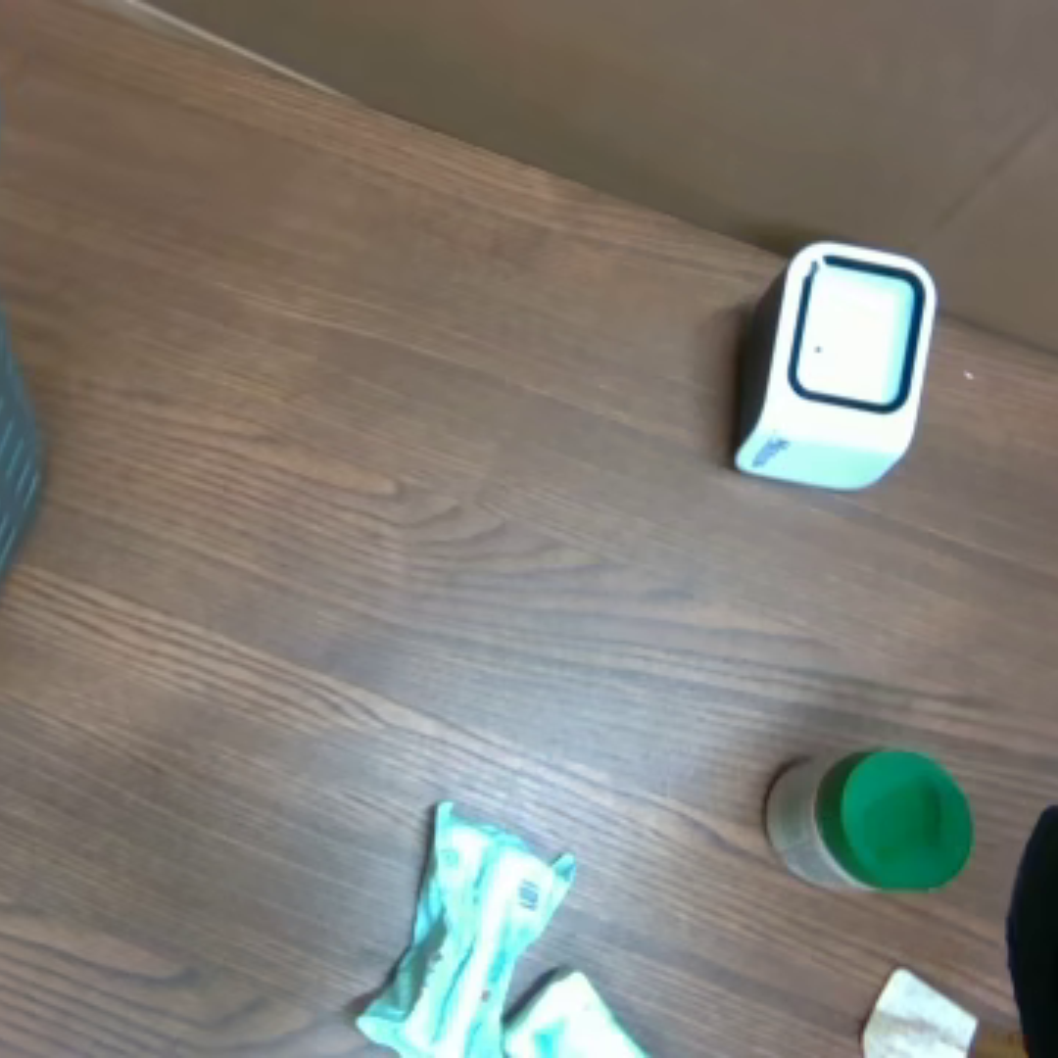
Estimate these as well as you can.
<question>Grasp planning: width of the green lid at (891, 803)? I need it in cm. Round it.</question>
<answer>approx. 7 centimetres</answer>
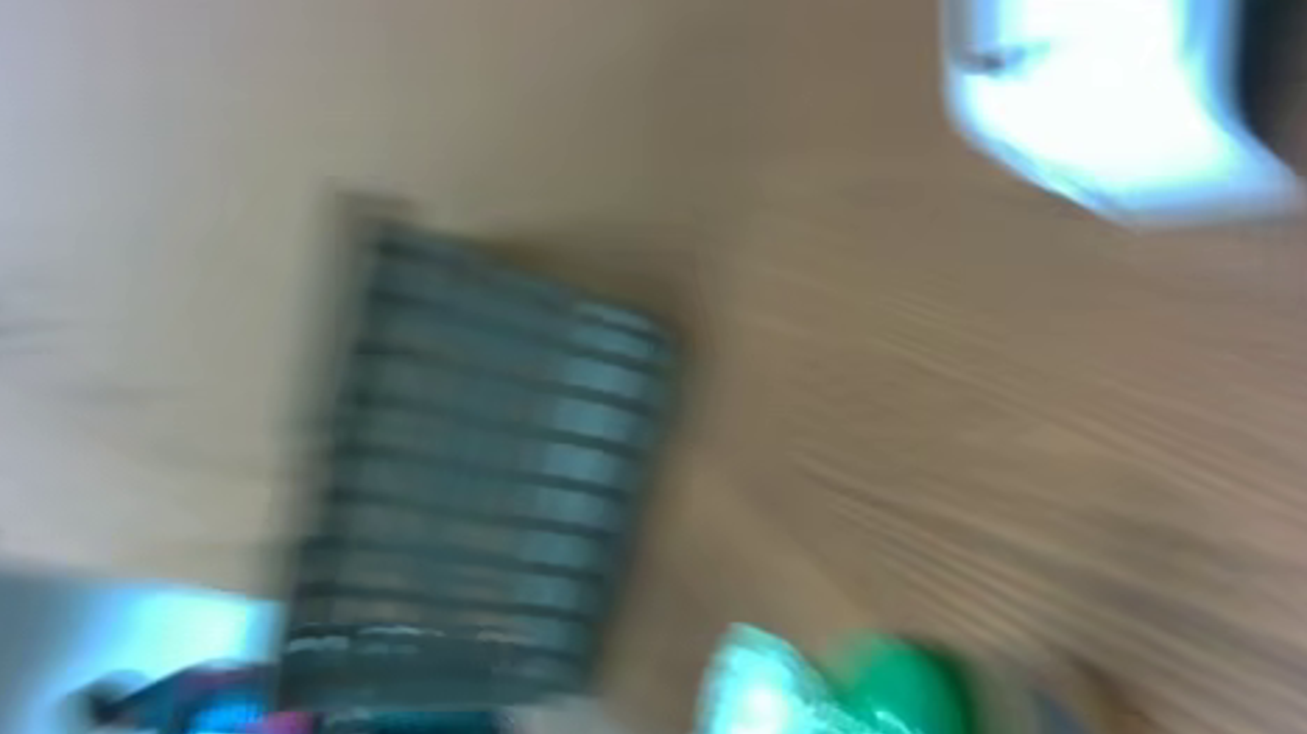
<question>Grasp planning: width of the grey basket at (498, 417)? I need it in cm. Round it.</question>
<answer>approx. 24 centimetres</answer>
